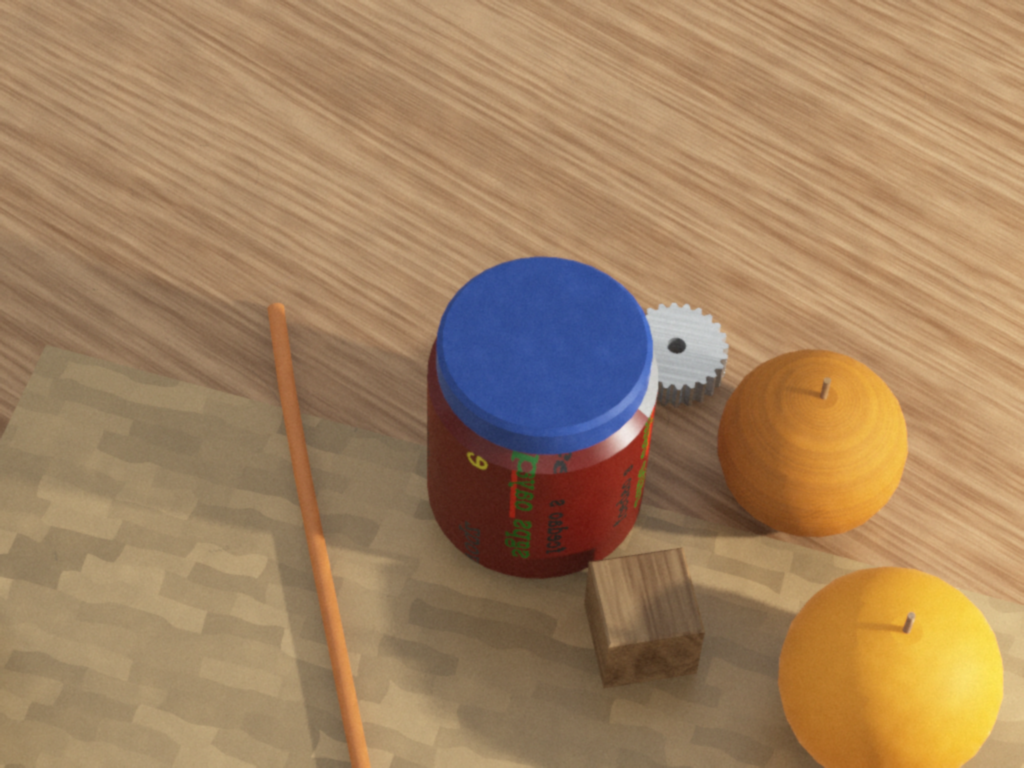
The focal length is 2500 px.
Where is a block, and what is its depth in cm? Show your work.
Position in the image: (643, 617)
Endpoints: (634, 555), (654, 679)
Size in the image = √((654 − 634)² + (679 − 555)²) = 126 px
Real size ≈ 4.4 cm
Depth = focal length × real size / size in the image = 2500 × 4.4 / 126 = 87.3 cm
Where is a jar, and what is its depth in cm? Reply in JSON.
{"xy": [539, 416], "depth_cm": 80.4}
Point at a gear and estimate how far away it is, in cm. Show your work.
Position in the image: (686, 354)
Endpoints: (684, 305), (695, 399)
Size in the image = √((695 − 684)² + (399 − 305)²) = 95 px
Real size ≈ 3.7 cm
Depth = focal length × real size / size in the image = 2500 × 3.7 / 95 = 97.4 cm
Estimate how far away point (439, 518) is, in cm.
88.1
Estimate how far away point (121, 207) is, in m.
0.966
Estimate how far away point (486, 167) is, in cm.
98.1
